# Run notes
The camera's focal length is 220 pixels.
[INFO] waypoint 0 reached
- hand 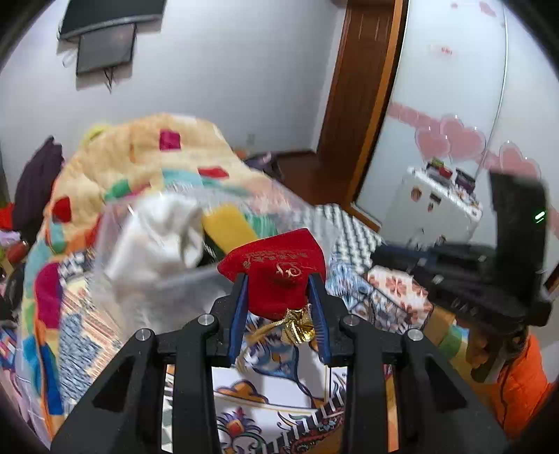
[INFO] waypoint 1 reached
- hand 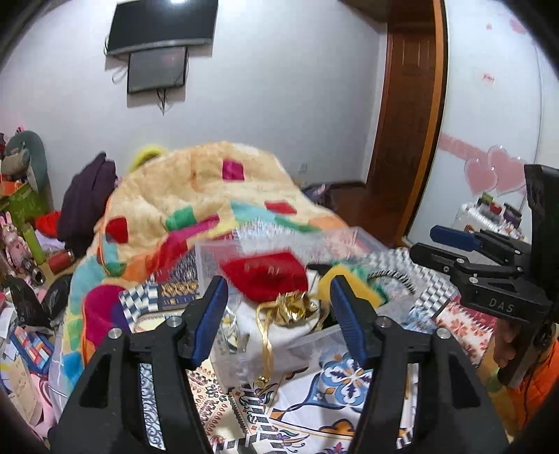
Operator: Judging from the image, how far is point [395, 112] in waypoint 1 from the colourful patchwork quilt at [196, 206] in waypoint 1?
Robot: 82.0 in
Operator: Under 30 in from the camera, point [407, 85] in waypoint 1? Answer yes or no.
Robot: No
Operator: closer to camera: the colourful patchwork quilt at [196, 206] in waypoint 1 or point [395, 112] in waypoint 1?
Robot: The colourful patchwork quilt at [196, 206] in waypoint 1
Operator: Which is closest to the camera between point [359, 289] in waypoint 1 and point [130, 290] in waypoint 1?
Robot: Point [359, 289] in waypoint 1
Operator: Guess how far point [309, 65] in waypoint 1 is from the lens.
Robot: 55.3 in
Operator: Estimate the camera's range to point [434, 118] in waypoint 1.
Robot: 35.2 in
